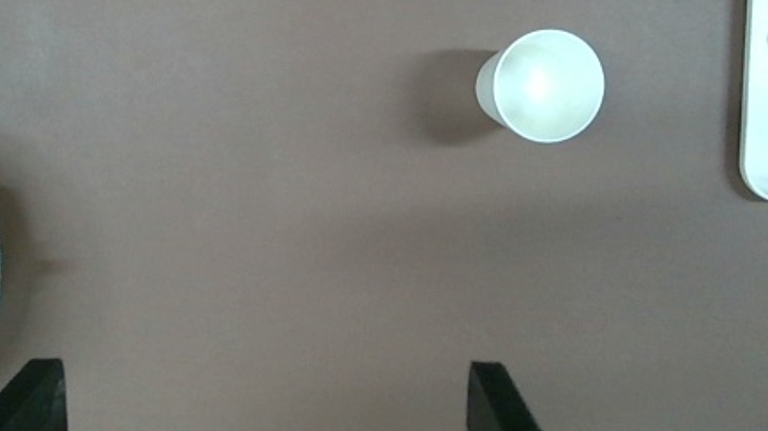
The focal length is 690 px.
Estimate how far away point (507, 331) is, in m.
0.564
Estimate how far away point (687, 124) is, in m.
0.558
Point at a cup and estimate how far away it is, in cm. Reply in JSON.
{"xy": [541, 87], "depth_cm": 51.5}
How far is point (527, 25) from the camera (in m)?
0.549
